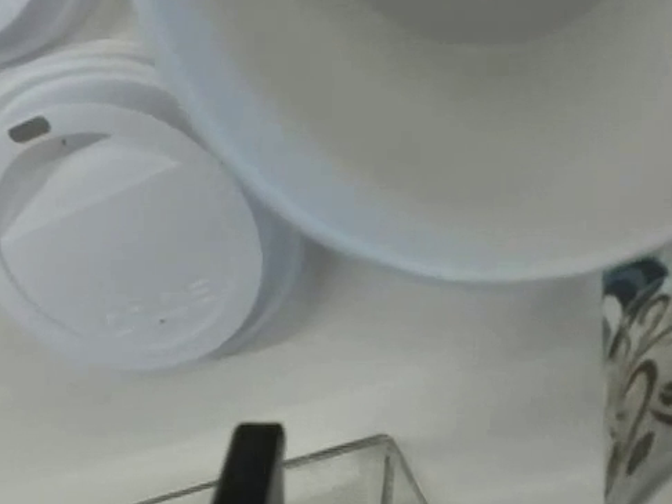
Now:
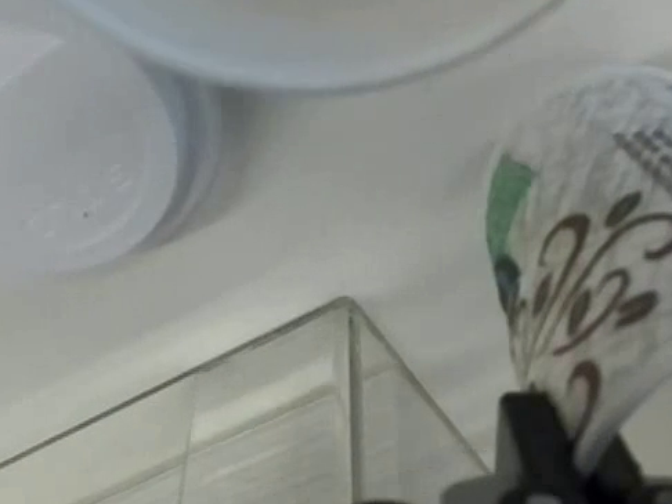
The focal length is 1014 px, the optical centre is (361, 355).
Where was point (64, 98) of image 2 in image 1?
[167, 214]
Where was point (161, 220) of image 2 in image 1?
[230, 337]
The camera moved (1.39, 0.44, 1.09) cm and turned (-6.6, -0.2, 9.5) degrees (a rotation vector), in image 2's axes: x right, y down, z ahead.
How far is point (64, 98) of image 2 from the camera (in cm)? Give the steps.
Match in image 1: (167, 214)
Lens distortion: small
Corrected for the turn = (167, 214) rotated by (6.6, 0.2, -9.5) degrees = (136, 128)
Parallax in x = 136 - 64 = 72 px
Pixels from centre = 136 - 361 = -225 px
Depth = (focal length * move right - pixels from centre * move ahead) / parallax = (1014 * 1.39 - (-225) * 1.09) / 72 = (1409.46 - (-245.25)) / 72 = 1654.71 / 72 = 23.0 cm
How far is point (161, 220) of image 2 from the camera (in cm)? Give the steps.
Match in image 1: (230, 337)
Lens distortion: small
Corrected for the turn = (230, 337) rotated by (6.6, 0.2, -9.5) degrees = (222, 242)
Parallax in x = 222 - 161 = 61 px
Pixels from centre = 222 - 361 = -139 px
Depth = (focal length * move right - pixels from centre * move ahead) / parallax = (1014 * 1.39 - (-139) * 1.09) / 61 = (1409.46 - (-151.51)) / 61 = 1560.97 / 61 = 25.6 cm
